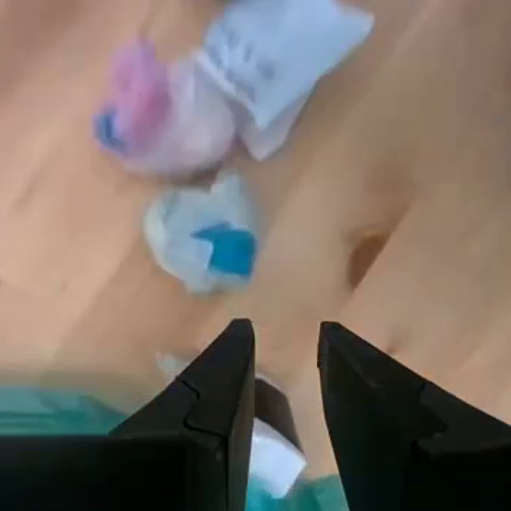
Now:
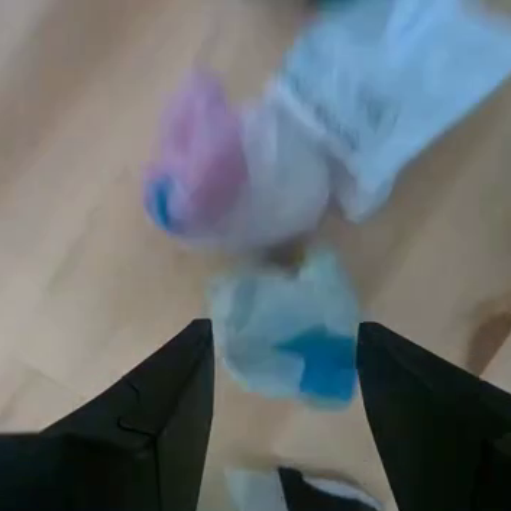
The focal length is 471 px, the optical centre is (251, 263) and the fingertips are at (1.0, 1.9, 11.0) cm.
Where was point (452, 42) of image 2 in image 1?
[315, 25]
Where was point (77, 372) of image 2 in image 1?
[36, 276]
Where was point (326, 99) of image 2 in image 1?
[234, 64]
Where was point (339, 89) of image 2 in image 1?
[243, 57]
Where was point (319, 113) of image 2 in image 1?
[229, 75]
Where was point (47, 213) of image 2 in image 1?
[13, 147]
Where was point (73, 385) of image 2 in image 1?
[31, 288]
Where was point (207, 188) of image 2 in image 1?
[143, 117]
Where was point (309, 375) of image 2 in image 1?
[217, 255]
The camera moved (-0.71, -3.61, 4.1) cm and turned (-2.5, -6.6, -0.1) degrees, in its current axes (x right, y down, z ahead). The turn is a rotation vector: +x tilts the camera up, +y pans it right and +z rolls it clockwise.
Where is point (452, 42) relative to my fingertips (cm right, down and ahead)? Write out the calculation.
Same point in image 1: (315, 25)
Lens distortion: small
Corrected for the turn = (315, 25) rotated by (2.5, 6.6, 0.1) degrees = (374, -7)
Shift in x = 374 − 452 = -78 px
Pixels from centre = 374 − 251 = 123 px
Depth = (focal length × move right − pixels from centre × move ahead) / shift = (471 × (-0.71) − 123 × 4.1) / (-78) = (-334.41 − 504.3) / (-78) = -838.71 / (-78) = 10.8 cm
Right of the camera = (x − centre x) × depth / focal length = (452 − 251) × 10.8 / 471 = 4.6 cm
Down from the camera = (y − centre y) × depth / focal length = (42 − 263) × 10.8 / 471 = -5.1 cm
From the fingertips = (right, down, depth) − fingertips = (4.6, -5.1, 10.8) − (1.0, 1.9, 11.0) = (3.6, -7.0, -0.2) cm
Would closing now pinch that exact spot? no
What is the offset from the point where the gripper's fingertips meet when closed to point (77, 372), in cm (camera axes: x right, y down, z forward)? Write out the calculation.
Same point in image 1: (36, 276)
Lens distortion: small
Corrected for the turn = (36, 276) rotated by (2.5, 6.6, 0.1) degrees = (99, 255)
Shift in y = 255 − 372 = -117 px
Pixels from centre = 255 − 263 = -8 px
Depth = (focal length × move down − pixels from centre × move ahead) / shift = (471 × (-3.61) − (-8) × 4.1) / (-117) = (-1700.31 − (-32.8)) / (-117) = -1667.51 / (-117) = 14.3 cm
Right of the camera = (x − centre x) × depth / focal length = (77 − 251) × 14.3 / 471 = -5.3 cm
Down from the camera = (y − centre y) × depth / focal length = (372 − 263) × 14.3 / 471 = 3.3 cm
From the fingertips = (right, down, depth) − fingertips = (-5.3, 3.3, 14.3) − (1.0, 1.9, 11.0) = (-6.3, 1.4, 3.3) cm
Would closing now pinch that exact spot? no
